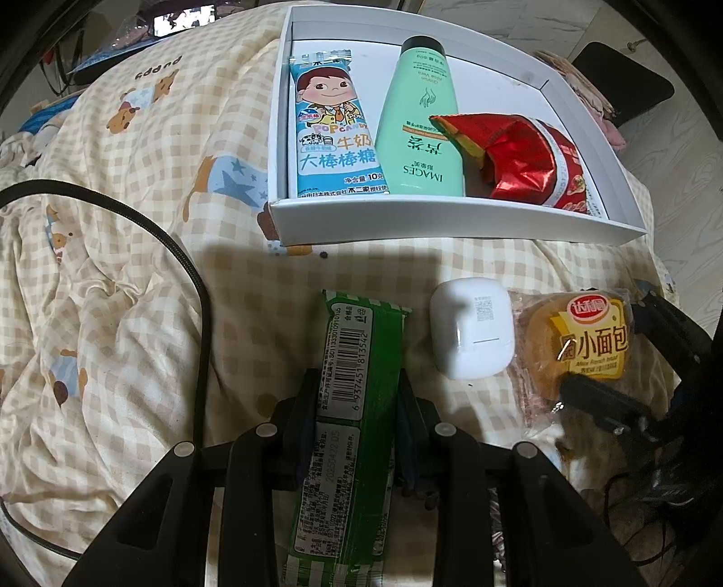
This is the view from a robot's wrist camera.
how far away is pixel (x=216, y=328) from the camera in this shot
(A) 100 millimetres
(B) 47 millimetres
A
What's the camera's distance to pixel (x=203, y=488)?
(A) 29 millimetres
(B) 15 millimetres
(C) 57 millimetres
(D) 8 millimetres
C
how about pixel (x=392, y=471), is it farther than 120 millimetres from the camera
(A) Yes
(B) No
B
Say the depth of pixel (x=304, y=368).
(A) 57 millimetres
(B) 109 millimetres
B
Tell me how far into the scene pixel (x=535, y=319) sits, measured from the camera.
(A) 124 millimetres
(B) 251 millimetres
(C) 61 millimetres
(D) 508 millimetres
A
